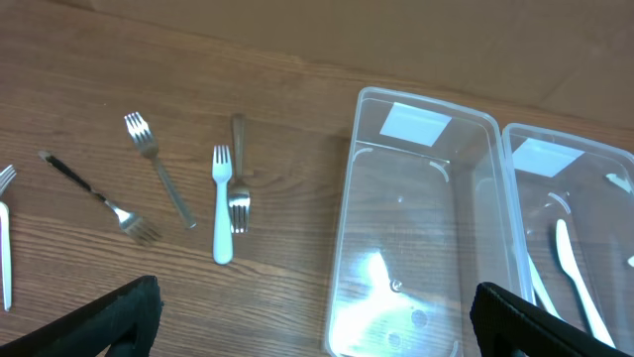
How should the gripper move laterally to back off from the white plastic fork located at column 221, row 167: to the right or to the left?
right
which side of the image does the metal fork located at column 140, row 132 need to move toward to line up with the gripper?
right
